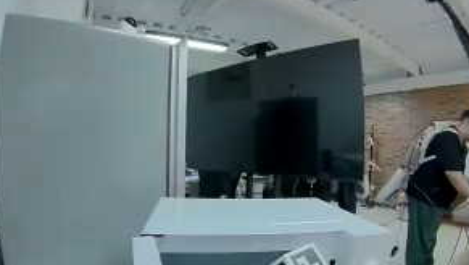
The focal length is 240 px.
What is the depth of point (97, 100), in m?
0.647
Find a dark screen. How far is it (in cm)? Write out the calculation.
Position in the image: (271, 128)
Edge pixels: (274, 57), (274, 173)
Apparent size = 173 - 57 = 116 px
True size ~ 68.1 cm
Distance from the camera = focal length * true size / apparent size = 240 * 68.1 / 116 = 140.9 cm
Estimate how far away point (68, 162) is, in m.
0.611
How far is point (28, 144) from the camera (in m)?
0.550
